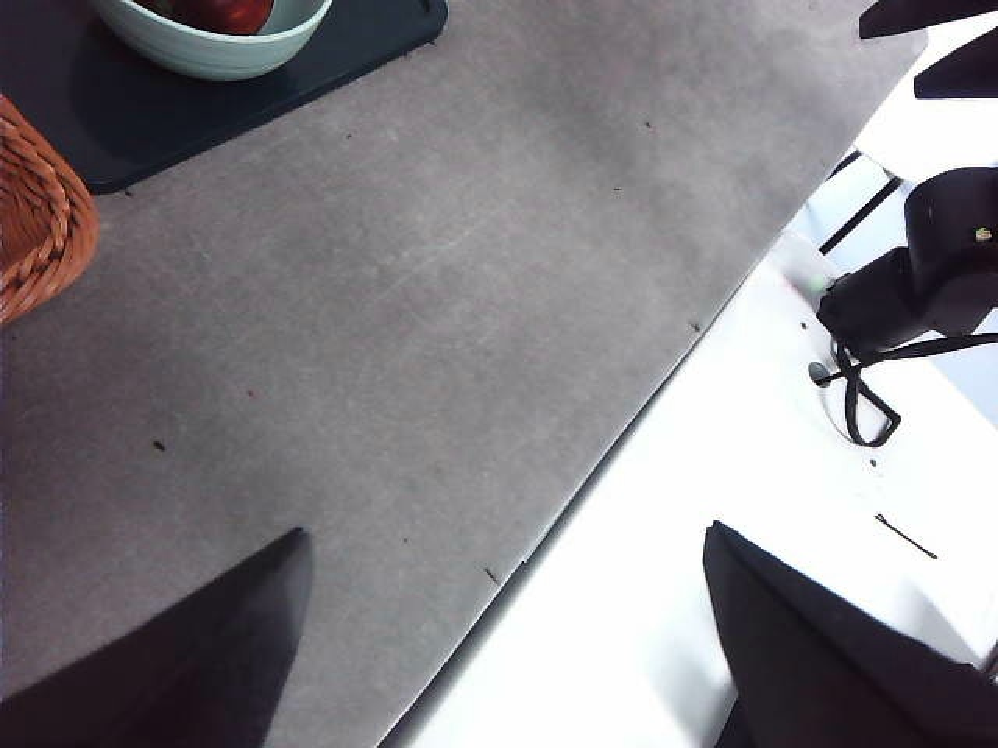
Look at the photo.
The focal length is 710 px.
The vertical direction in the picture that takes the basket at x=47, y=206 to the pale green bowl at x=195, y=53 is up.
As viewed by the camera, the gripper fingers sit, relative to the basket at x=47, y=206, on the right.
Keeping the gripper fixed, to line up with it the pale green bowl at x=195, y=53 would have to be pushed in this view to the right.
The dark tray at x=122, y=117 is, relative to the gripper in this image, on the left.
